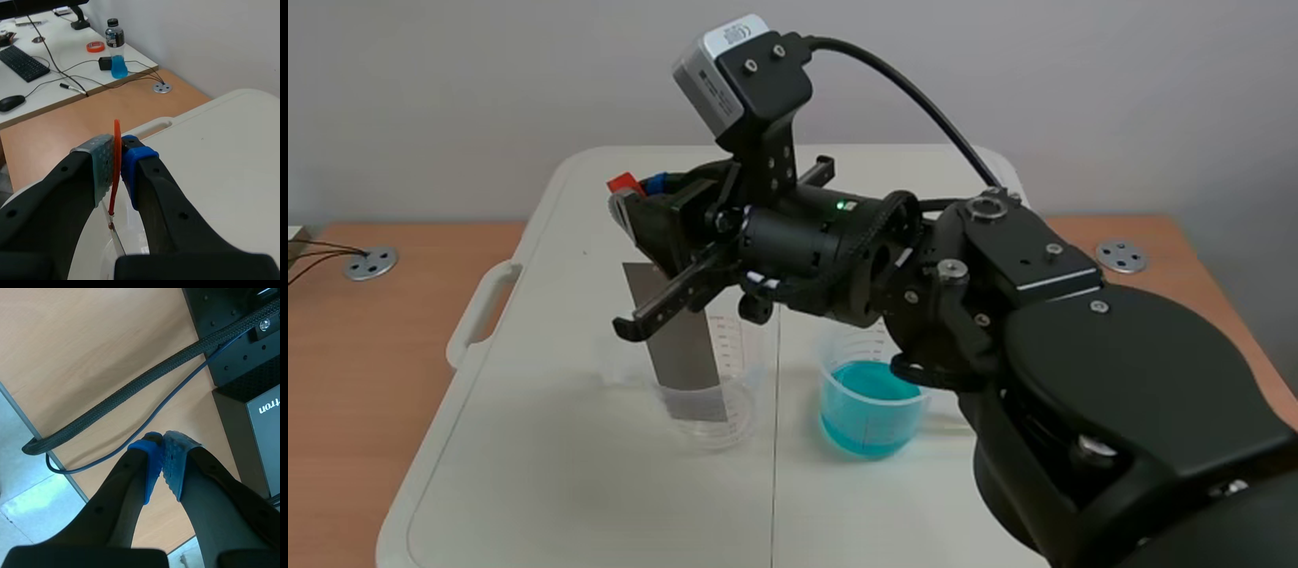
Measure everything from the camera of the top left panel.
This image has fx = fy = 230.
I'm wondering how far the bottle seen at (116, 49) is from the keyboard seen at (22, 64).
=> 50.8 cm.
depth of the bottle seen at (116, 49)
=> 87.6 cm.
I want to know how far the keyboard seen at (22, 64) is from the camera.
=> 107.0 cm.
Depth-wise, point (186, 223) or point (38, 45): which comes first?
=> Point (186, 223).
From the camera, how far is point (130, 34)?
=> 115.3 cm.
